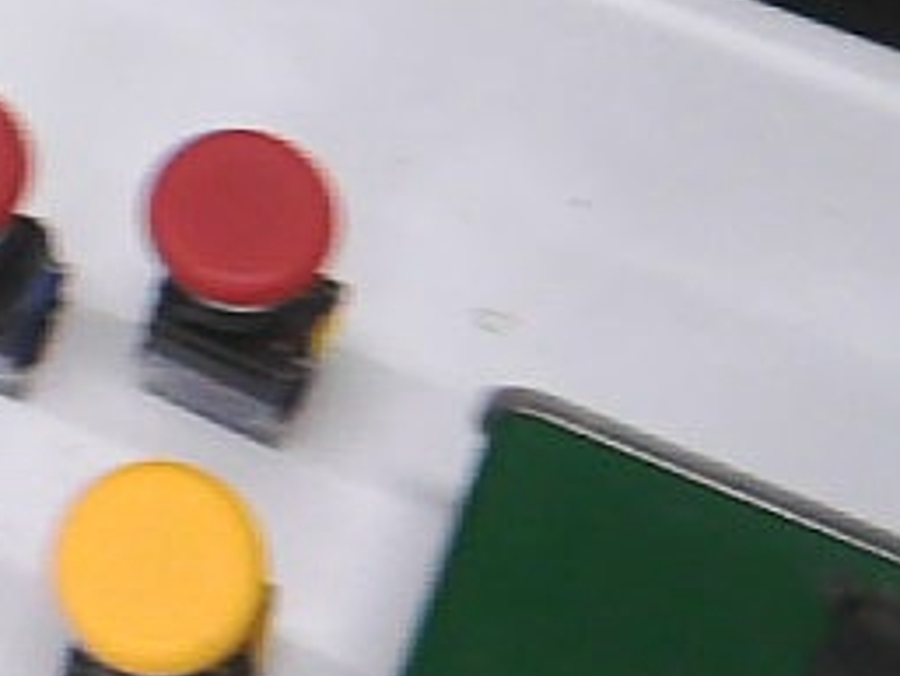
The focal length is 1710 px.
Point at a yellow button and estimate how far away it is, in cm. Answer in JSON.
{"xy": [159, 551], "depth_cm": 29.3}
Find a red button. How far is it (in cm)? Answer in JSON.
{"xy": [236, 201], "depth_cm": 32.5}
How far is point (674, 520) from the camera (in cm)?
30.6
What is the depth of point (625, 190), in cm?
41.7
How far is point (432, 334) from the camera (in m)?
0.396
